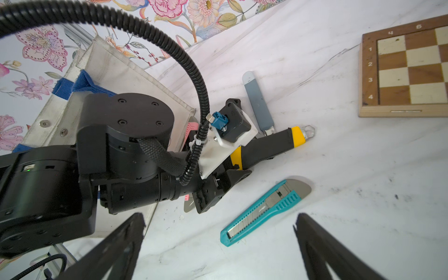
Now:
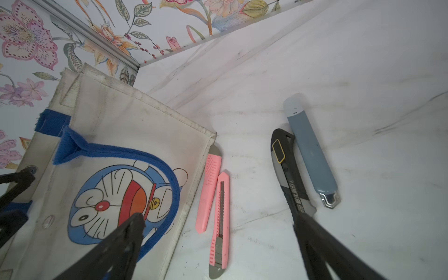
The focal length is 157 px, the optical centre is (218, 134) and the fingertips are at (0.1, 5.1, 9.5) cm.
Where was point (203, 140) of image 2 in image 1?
[185, 113]
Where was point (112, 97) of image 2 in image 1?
[113, 62]
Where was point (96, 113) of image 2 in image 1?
[102, 68]
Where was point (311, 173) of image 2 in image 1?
[258, 118]
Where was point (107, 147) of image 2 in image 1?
[107, 91]
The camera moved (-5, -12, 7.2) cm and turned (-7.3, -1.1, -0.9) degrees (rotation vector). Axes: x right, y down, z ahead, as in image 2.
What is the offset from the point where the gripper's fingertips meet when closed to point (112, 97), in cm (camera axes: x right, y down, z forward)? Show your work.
Same point in image 1: (113, 62)
Lens distortion: small, but non-square pixels can throw off triangulation
Estimated depth ≈ 20.3 cm
Right of the camera ≈ -13.8 cm
Down from the camera ≈ -4.4 cm
From the fingertips = (right, down, depth) − fingertips = (-13.8, -4.4, 20.3) − (0.1, 5.1, 9.5) = (-13.9, -9.5, 10.8) cm
Would the fingertips close on that exact spot? no
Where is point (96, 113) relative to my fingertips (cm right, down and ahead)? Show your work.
Same point in image 1: (102, 68)
Lens distortion: small, but non-square pixels can throw off triangulation
Estimated depth ≈ 19.1 cm
Right of the camera ≈ -14.9 cm
Down from the camera ≈ -2.3 cm
From the fingertips = (right, down, depth) − fingertips = (-14.9, -2.3, 19.1) − (0.1, 5.1, 9.5) = (-15.0, -7.4, 9.6) cm
Would the fingertips close on that exact spot? no
